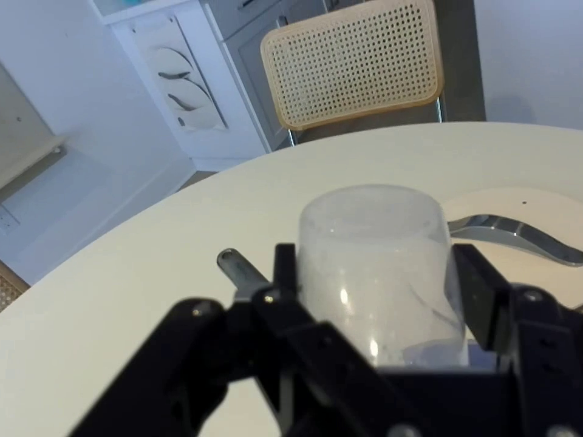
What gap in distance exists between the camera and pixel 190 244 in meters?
0.727

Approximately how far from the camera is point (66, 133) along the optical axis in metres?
2.094

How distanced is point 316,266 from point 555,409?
0.295 ft

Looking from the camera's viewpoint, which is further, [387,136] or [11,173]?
[11,173]

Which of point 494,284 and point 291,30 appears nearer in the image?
point 494,284

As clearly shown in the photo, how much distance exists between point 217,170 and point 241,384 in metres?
2.224

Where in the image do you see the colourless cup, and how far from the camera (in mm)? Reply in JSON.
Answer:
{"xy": [372, 285], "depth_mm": 151}

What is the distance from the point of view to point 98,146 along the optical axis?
2225 millimetres

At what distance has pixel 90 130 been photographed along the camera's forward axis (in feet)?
7.166

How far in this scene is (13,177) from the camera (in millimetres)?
1899

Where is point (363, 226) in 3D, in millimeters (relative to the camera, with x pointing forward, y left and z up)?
(163, -26, -3)

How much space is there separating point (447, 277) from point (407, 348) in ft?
0.098

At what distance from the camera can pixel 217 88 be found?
2152 mm

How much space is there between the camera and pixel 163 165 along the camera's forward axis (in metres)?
2.545

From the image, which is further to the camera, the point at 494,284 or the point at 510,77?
the point at 510,77

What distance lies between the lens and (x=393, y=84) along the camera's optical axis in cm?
116.2

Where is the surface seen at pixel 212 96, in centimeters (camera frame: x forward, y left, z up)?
(220.4, 39.1, 60.5)

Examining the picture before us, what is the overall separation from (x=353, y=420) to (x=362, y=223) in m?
0.098
